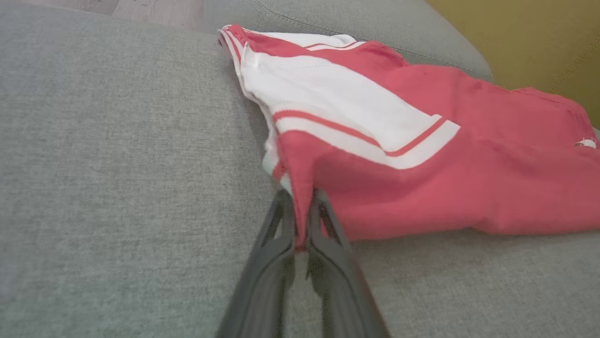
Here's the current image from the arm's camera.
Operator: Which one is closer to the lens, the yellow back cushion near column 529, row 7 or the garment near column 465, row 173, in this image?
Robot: garment
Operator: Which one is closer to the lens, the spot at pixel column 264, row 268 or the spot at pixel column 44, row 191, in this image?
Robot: spot at pixel column 264, row 268
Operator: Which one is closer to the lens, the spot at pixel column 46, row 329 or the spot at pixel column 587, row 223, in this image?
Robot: spot at pixel column 46, row 329
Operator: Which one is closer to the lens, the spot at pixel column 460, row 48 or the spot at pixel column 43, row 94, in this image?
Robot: spot at pixel column 43, row 94
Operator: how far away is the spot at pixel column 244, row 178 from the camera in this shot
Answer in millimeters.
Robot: 141
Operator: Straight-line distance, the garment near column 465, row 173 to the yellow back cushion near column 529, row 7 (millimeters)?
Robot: 697
